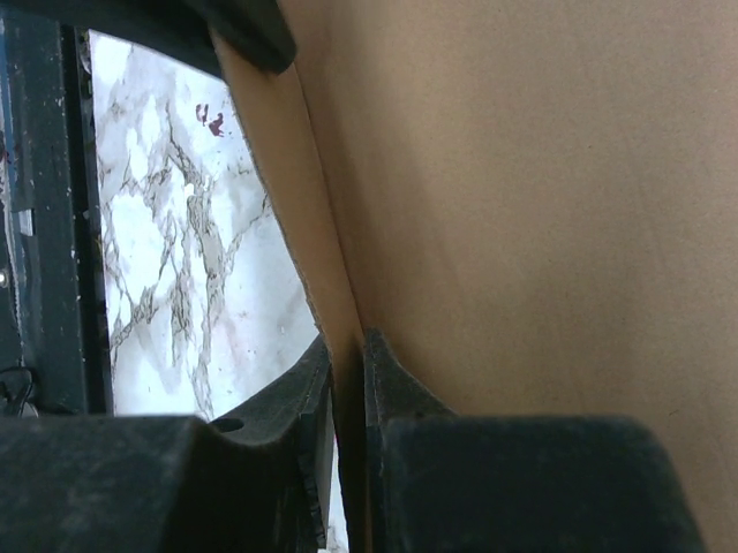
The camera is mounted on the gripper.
Measured along the approach axis, the fingertips are short of the cardboard located at (503, 184) by 0.031 metres.
The off-center distance of the cardboard located at (503, 184) from the gripper centerline is 0.046 metres to the right.
